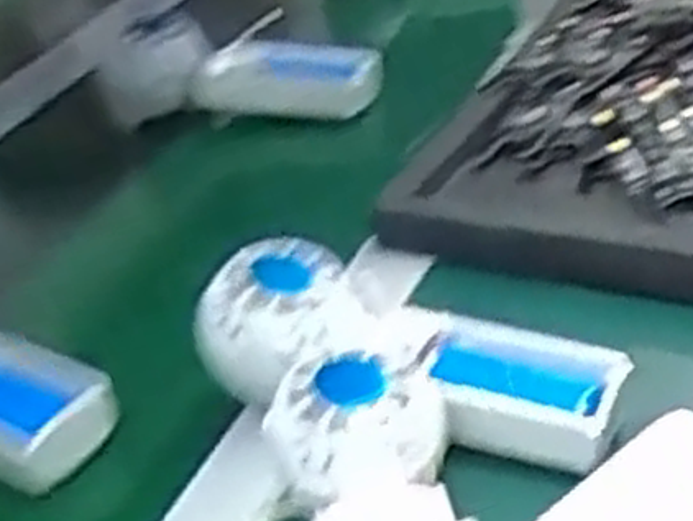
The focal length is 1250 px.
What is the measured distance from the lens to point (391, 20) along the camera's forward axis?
0.978 m

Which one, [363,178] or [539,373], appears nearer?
[539,373]

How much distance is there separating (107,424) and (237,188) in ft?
0.878

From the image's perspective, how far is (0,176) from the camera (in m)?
0.825

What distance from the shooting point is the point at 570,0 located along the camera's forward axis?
2.594 ft

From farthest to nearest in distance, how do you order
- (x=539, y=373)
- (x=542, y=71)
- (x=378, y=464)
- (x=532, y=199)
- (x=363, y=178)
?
1. (x=363, y=178)
2. (x=542, y=71)
3. (x=532, y=199)
4. (x=539, y=373)
5. (x=378, y=464)

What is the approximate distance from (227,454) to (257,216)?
0.289m

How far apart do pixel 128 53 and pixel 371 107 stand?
0.513 ft

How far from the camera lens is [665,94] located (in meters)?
0.647

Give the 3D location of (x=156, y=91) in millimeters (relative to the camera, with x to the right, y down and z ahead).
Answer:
(-118, -105, 805)

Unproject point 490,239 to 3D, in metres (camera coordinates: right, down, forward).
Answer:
(0.067, -0.010, 0.577)

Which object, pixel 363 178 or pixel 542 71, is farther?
pixel 363 178

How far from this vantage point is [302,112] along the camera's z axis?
2.605ft

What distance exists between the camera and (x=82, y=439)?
1.684 feet

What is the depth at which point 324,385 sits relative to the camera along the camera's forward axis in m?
0.439

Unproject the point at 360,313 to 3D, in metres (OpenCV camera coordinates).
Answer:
(0.006, 0.021, 0.503)

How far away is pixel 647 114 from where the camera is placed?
2.093 ft

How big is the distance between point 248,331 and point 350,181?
0.290m

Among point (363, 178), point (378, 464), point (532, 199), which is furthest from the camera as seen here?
point (363, 178)

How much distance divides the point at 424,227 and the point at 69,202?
0.332 metres

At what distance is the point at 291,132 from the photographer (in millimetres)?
784

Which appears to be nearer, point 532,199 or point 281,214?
point 532,199

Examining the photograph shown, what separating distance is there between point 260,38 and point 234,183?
0.348ft
